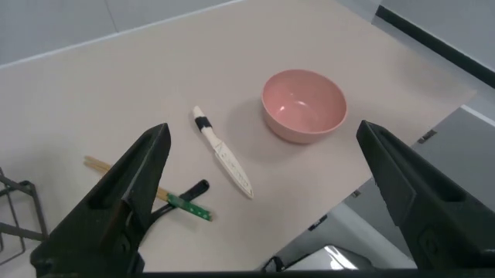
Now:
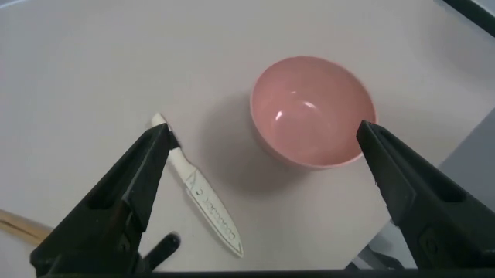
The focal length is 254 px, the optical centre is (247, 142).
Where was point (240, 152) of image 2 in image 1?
[253, 133]
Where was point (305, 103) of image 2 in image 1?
[299, 102]
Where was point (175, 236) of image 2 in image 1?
[206, 181]
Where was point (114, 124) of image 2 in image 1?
[165, 112]
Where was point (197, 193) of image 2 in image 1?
[222, 156]
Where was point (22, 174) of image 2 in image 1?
[104, 139]
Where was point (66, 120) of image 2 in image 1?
[133, 108]
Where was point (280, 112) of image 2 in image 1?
[282, 106]
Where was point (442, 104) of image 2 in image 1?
[407, 110]
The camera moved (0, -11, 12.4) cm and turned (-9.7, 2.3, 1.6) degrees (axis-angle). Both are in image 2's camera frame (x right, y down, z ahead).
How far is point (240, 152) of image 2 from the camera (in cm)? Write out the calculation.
Match in image 1: (253, 133)
Lens distortion: small
With the camera's turn undone = (253, 133) rotated by (9.7, -2.3, -1.6) degrees = (242, 89)
Disparity in y = 89 − 152 = -63 px
Pixels from centre = 89 − 142 = -53 px
Depth = (focal length × move down − pixels from centre × move ahead) / disparity = (254 × (-11) − (-53) × 12.4) / (-63) = (-2794 − (-657.2)) / (-63) = -2136.8 / (-63) = 33.9 cm
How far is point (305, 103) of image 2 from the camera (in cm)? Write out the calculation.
Match in image 1: (299, 102)
Lens distortion: small
With the camera's turn undone = (299, 102) rotated by (9.7, -2.3, -1.6) degrees = (289, 55)
Disparity in y = 55 − 103 = -48 px
Pixels from centre = 55 − 142 = -87 px
Depth = (focal length × move down − pixels from centre × move ahead) / disparity = (254 × (-11) − (-87) × 12.4) / (-48) = (-2794 − (-1078.8)) / (-48) = -1715.2 / (-48) = 35.7 cm
